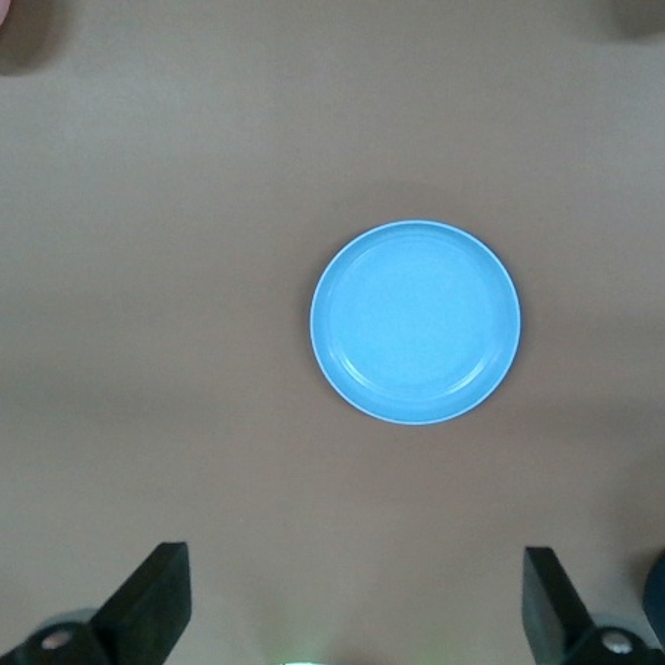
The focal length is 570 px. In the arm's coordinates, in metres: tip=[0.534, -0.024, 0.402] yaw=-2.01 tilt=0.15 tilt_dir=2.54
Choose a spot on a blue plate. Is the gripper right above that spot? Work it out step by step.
Blue plate: pixel (416, 322)
Going straight down, the gripper lands at: (393, 309)
Offset right in the image ≈ 0.023 m
Offset up in the image ≈ -0.014 m
Image right, in the arm's axes = (cos(yaw), sin(yaw)) = (cos(-2.01), sin(-2.01)) = (-0.425, -0.905)
Image up, in the arm's axes = (-sin(yaw), cos(yaw)) = (0.905, -0.425)
Move = offset right × image right + offset up × image up = 0.023 × (-0.425, -0.905) + (-0.014) × (0.905, -0.425) = (-0.022, -0.015) m
New position = tip + move = (0.534, -0.024) + (-0.022, -0.015) = (0.512, -0.039) m
Distance to move = √((-0.022)² + (-0.015)²) = 0.027 m
Lined up (within 0.02 m)? 0.027 ≥ 0.02, so no
